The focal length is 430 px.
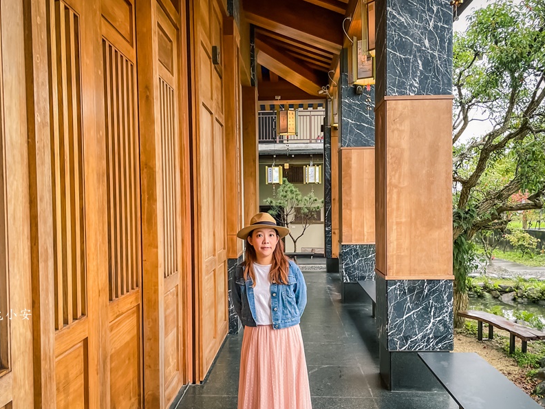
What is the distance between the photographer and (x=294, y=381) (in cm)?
223

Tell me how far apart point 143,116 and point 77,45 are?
0.82 metres

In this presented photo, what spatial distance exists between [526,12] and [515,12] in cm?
14

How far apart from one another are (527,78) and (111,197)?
20.4ft

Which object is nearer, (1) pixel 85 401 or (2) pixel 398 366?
(1) pixel 85 401

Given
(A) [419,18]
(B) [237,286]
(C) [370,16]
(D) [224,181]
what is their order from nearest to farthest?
1. (B) [237,286]
2. (A) [419,18]
3. (C) [370,16]
4. (D) [224,181]

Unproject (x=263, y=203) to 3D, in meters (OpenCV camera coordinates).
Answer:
(-0.28, -0.03, 13.57)

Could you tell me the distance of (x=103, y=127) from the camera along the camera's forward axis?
6.68 feet

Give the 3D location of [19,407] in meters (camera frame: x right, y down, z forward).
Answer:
(-0.72, 0.58, 1.19)

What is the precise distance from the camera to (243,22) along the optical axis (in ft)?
21.6

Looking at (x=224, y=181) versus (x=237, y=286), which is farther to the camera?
(x=224, y=181)

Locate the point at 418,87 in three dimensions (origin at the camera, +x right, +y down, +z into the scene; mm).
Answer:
(1108, -884, 3278)

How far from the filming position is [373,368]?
382cm

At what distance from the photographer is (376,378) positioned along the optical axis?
359 cm

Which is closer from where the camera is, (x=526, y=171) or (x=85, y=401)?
(x=85, y=401)

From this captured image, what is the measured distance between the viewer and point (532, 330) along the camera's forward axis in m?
5.54

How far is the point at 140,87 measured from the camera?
2.53m

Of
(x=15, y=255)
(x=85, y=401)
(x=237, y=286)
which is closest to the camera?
(x=15, y=255)

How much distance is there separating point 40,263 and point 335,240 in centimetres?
831

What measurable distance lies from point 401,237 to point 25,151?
2.70 meters

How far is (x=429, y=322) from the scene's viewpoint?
329 cm

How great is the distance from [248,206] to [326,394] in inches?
188

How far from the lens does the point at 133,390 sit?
2.41 m
